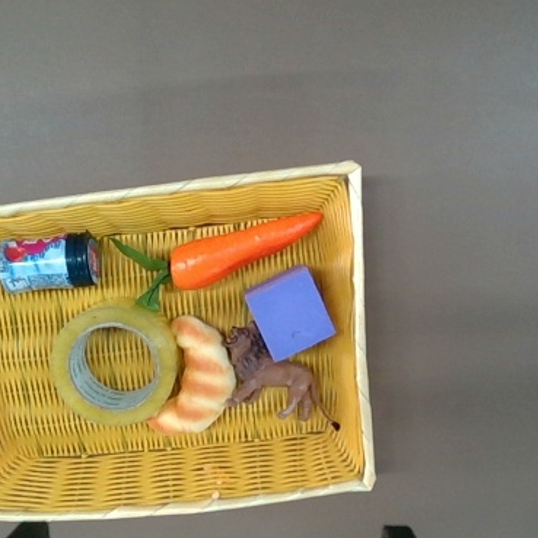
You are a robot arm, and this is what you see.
Prompt: Determine which object is narrower in real life: the tape or the yellow basket at pixel (29, 461). Return JSON.
Response: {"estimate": "tape"}

Prompt: Against the yellow basket at pixel (29, 461), is the striped croissant toy positioned right or left in this shot? Return JSON.
Response: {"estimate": "right"}

Prompt: Could you work out how the tape at pixel (104, 404) must move to reach the striped croissant toy at pixel (207, 381), in terms of the camera's left/right, up/down and forward/back? Give it in centimetres. Positive means right and up and forward. Return JSON.
Response: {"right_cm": 9.5, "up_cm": 2.1, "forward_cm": 0.1}

